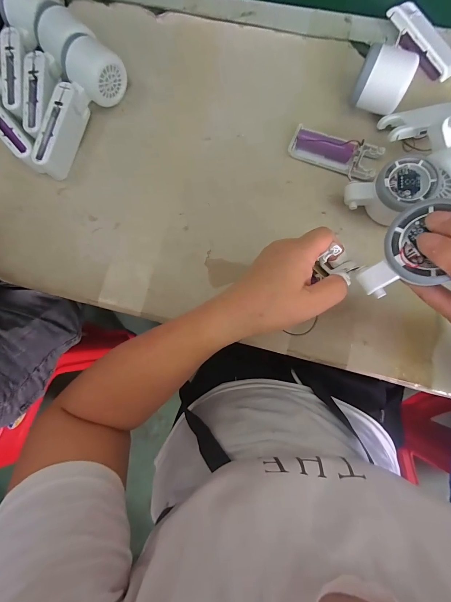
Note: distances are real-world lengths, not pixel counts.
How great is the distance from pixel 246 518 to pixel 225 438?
0.148m

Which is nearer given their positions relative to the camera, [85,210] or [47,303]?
[85,210]

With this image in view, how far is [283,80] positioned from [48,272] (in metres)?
0.379

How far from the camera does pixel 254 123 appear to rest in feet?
1.192

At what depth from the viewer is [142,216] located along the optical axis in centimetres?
35.3

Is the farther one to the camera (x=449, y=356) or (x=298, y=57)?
(x=298, y=57)

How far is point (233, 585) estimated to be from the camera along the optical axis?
162 mm

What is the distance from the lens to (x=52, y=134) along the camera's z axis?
0.335 metres

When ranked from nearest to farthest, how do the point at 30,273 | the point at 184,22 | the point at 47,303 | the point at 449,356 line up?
the point at 449,356
the point at 30,273
the point at 184,22
the point at 47,303

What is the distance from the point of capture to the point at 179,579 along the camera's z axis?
0.164 meters

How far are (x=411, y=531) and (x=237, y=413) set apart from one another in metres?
0.207

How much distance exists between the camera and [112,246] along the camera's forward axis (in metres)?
0.352

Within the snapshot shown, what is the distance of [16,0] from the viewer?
1.129ft

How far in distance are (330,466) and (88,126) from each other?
0.472 metres

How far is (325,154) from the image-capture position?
13.50 inches

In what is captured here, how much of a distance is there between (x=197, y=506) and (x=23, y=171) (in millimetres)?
433

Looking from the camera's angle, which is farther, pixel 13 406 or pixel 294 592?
pixel 13 406

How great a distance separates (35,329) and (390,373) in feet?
1.794

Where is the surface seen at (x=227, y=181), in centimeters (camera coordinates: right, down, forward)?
(0.3, -15.0, 35.9)

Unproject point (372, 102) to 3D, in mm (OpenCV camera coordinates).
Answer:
(168, -227, 327)

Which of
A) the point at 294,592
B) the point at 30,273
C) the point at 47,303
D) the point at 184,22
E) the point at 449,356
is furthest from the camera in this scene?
the point at 47,303

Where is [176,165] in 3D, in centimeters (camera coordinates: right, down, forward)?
(-6.1, -17.0, 35.9)

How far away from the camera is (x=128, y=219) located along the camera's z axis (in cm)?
35.3
